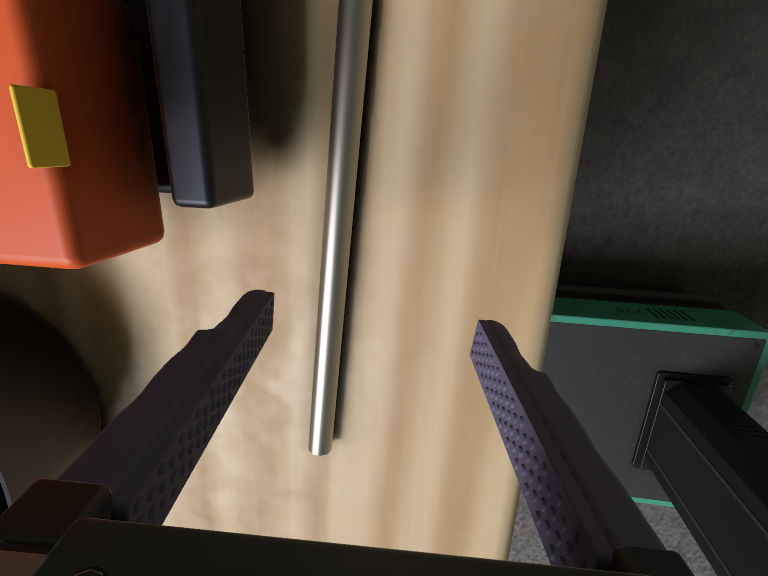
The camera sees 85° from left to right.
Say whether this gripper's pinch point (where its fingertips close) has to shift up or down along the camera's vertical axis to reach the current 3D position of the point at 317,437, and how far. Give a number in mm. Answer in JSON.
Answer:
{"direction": "down", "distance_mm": 82}

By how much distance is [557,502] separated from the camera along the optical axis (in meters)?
0.088

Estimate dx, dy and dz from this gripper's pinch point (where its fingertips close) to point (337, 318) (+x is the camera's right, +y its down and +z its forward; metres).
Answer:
(-0.023, 0.003, 0.073)

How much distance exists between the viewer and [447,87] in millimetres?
206

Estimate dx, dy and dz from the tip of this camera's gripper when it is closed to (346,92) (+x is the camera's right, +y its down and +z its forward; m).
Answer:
(-0.014, -0.108, 0.031)

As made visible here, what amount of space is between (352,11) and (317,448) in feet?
0.805

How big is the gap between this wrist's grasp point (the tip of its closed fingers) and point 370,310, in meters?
0.083

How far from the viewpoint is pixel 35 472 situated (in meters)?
0.247

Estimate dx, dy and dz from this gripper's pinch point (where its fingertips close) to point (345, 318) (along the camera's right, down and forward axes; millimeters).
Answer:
(-20, 4, 87)

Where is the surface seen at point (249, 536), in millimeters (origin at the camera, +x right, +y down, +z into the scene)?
(-18, 33, 56)

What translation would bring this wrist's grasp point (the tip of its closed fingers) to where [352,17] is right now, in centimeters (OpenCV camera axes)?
(-1.1, -13.7, 2.1)

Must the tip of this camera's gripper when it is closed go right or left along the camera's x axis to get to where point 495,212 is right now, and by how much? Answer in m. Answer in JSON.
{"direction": "right", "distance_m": 0.063}

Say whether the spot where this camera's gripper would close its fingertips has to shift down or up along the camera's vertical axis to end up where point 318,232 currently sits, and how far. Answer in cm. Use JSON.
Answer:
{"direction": "up", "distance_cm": 4.7}

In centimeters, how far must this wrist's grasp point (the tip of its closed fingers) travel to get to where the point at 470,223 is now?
9.1

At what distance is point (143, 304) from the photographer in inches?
10.71

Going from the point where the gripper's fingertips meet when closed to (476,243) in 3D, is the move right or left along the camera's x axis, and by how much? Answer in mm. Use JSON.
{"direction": "right", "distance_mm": 54}

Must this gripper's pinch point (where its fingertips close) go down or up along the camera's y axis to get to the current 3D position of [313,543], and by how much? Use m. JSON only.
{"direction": "down", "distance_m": 0.020}

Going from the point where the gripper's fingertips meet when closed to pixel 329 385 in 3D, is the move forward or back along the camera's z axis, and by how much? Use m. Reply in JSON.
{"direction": "forward", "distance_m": 0.088}
